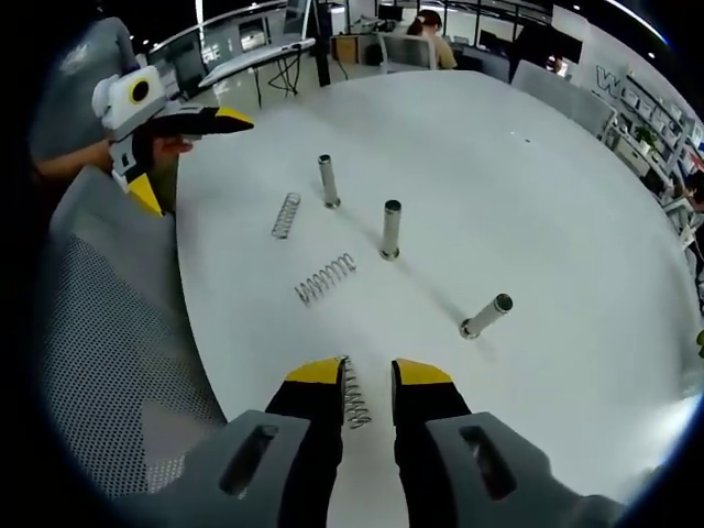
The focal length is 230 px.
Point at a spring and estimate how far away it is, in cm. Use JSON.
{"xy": [311, 288], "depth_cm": 18.5}
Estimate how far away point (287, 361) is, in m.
0.154
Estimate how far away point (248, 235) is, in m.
0.220
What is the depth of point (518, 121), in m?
0.389
